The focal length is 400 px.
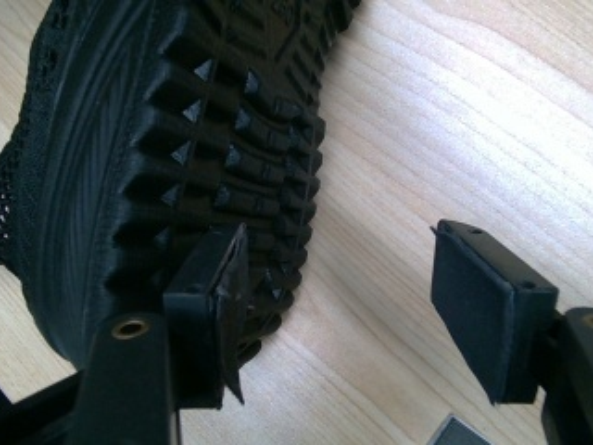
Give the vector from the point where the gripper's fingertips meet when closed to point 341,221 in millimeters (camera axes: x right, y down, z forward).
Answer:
(5, -7, 44)

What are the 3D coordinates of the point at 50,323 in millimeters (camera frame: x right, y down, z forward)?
(-48, 20, 80)

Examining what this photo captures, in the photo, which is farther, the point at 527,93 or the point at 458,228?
the point at 527,93

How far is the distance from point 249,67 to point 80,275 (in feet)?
0.206

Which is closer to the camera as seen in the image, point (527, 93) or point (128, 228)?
point (128, 228)

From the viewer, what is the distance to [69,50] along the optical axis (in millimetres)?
93

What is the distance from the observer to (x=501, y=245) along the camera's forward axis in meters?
0.084

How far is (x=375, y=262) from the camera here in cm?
15.2

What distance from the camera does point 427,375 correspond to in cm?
14.4

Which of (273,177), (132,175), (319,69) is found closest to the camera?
(132,175)

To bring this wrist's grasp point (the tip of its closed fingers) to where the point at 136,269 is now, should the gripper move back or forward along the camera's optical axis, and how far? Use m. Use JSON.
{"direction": "back", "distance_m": 0.028}

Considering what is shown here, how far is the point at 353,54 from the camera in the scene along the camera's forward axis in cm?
16.3

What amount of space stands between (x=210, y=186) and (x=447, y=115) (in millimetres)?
103

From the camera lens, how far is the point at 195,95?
8.6 centimetres

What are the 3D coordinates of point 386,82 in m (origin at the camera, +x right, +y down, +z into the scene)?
(0.036, -0.056, 0.159)

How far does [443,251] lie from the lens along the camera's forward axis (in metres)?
0.095

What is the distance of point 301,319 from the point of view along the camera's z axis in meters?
0.155

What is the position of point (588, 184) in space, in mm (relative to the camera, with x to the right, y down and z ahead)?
(106, -14, 141)

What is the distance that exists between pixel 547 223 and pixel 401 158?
0.189 feet

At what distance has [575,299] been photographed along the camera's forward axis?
138 mm

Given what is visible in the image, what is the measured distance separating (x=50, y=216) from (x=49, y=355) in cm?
11.1

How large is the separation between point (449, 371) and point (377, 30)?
0.443 feet

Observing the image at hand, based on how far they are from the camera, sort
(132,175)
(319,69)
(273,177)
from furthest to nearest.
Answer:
(319,69) > (273,177) > (132,175)

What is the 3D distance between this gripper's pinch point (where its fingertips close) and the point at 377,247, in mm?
45

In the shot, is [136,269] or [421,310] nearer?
[136,269]

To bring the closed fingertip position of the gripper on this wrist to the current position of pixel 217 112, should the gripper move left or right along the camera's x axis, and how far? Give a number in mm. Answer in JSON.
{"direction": "left", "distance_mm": 31}

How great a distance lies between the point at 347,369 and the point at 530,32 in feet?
0.480
